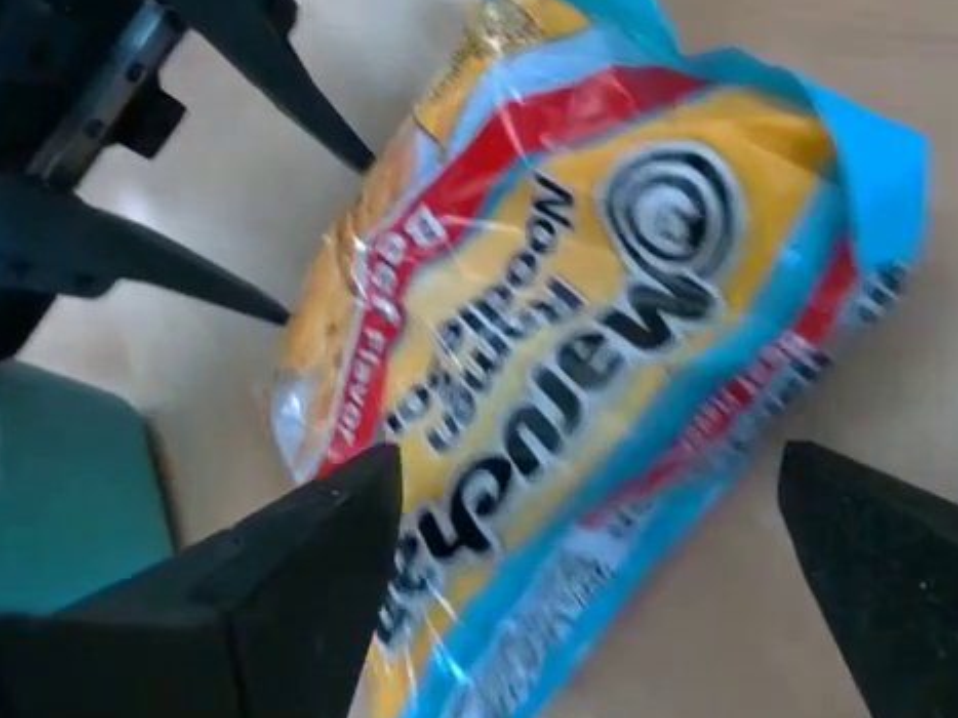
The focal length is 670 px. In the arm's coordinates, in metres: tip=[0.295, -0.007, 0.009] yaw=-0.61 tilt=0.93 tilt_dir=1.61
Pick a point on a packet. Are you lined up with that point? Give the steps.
Packet: pixel (583, 337)
Spot straight below the gripper: (602, 469)
Error right in the picture ≈ 0.003 m
Error up in the picture ≈ 0.020 m
Picture right, in the arm's axes = (cos(yaw), sin(yaw)) = (cos(-0.61), sin(-0.61)) = (0.820, -0.573)
Picture up, in the arm's axes = (-sin(yaw), cos(yaw)) = (0.573, 0.820)
Move = error right · picture right + error up · picture up = 0.003 · (0.820, -0.573) + 0.020 · (0.573, 0.820) = (0.014, 0.015) m
New position = tip + move = (0.295, -0.007) + (0.014, 0.015) = (0.309, 0.008) m
Length of the move = √(0.014² + 0.015²) = 0.021 m
Lined up (within 0.02 m)? 0.021 ≥ 0.02, so no
